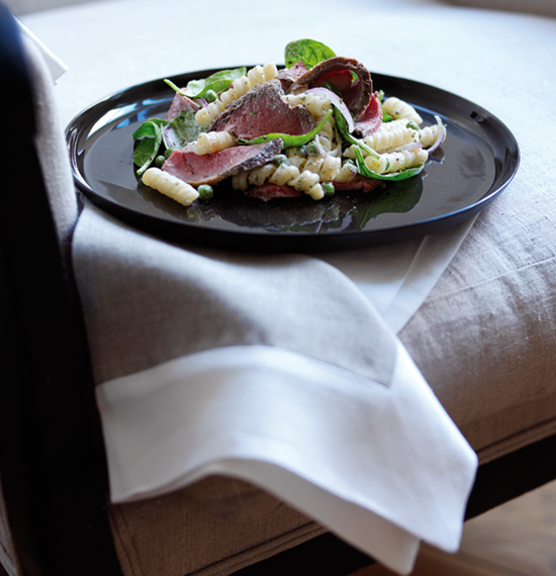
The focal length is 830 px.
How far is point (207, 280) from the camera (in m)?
0.425
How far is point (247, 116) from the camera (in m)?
0.523
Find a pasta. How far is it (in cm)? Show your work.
Pixel: (285, 133)
Edge pixels: (136, 142), (440, 121)
Size in the image = sqrt((440 - 136)**2 + (142 - 121)**2) = 305 px
True size ~ 19.1 cm
Depth = focal length * true size / size in the image = 830 * 19.1 / 305 = 52.0 cm
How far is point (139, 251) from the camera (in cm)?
43.4
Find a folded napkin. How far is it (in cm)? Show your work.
Pixel: (276, 379)
Edge pixels: (74, 270), (470, 480)
Size in the image = sqrt((470 - 74)**2 + (480 - 270)**2) = 448 px
True size ~ 22.5 cm
Depth = focal length * true size / size in the image = 830 * 22.5 / 448 = 41.7 cm
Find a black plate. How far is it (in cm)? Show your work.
Pixel: (299, 218)
Edge pixels: (75, 179), (508, 182)
Size in the image = sqrt((508 - 75)**2 + (182 - 179)**2) = 433 px
True size ~ 26.3 cm
Depth = focal length * true size / size in the image = 830 * 26.3 / 433 = 50.4 cm
